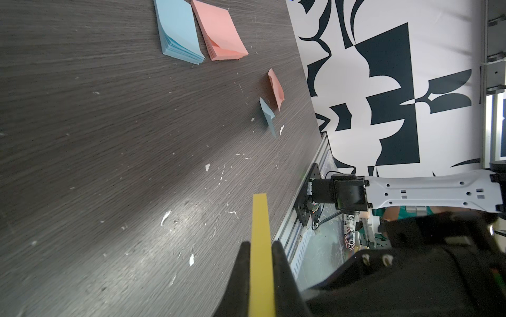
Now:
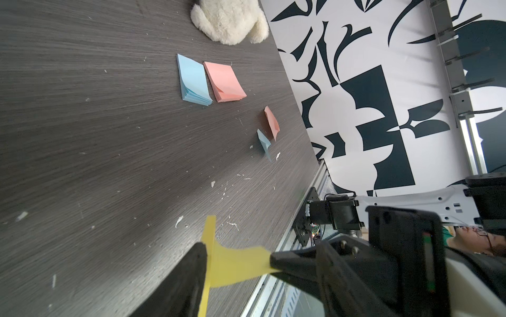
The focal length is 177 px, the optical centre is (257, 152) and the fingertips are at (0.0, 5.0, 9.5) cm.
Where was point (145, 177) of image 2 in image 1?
[114, 165]
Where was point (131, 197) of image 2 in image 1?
[94, 194]
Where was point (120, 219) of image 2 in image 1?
[79, 226]
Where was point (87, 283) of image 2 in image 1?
out of view
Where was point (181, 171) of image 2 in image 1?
[166, 154]
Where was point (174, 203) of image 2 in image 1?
[157, 195]
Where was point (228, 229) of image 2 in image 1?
[226, 218]
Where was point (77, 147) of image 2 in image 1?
out of view
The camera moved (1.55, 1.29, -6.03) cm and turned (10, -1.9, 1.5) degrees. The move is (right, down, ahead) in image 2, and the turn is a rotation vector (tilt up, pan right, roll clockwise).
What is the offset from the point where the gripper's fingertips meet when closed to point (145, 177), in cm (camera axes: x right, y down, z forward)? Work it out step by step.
Same point in image 1: (114, 165)
Lens distortion: small
With the camera's turn undone = (114, 165) rotated by (-10, 1.9, -1.5) degrees = (120, 200)
Parallax in x = 120 - 145 = -25 px
Pixels from centre = 120 - 257 = -137 px
Depth = (focal length * move right - pixels from centre * move ahead) / parallax = (177 * 1.55 - (-137) * (-6.03)) / (-25) = (274.35 - 826.11) / (-25) = -551.76 / (-25) = 22.1 cm
Right of the camera = (x - centre x) * depth / focal length = (145 - 257) * 22.1 / 177 = -14.0 cm
Down from the camera = (y - centre y) * depth / focal length = (177 - 152) * 22.1 / 177 = 3.1 cm
Offset = (right, down, depth) - fingertips = (-14.0, 3.1, 22.1) - (0.0, 5.0, 9.5) = (-14.0, -1.9, 12.6) cm
If I closed now, would that point be between the fingertips? no
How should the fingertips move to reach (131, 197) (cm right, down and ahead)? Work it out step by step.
Same point in image 1: (94, 194)
Lens distortion: small
With the camera's turn undone = (94, 194) rotated by (-10, 1.9, -1.5) degrees = (97, 231)
Parallax in x = 97 - 131 = -34 px
Pixels from centre = 97 - 257 = -160 px
Depth = (focal length * move right - pixels from centre * move ahead) / parallax = (177 * 1.55 - (-160) * (-6.03)) / (-34) = (274.35 - 964.8) / (-34) = -690.45 / (-34) = 20.3 cm
Right of the camera ≈ -14.5 cm
Down from the camera ≈ 4.8 cm
Offset = (right, down, depth) - fingertips = (-14.5, 4.8, 20.3) - (0.0, 5.0, 9.5) = (-14.5, -0.2, 10.8) cm
If I closed now, would that point be between the fingertips? no
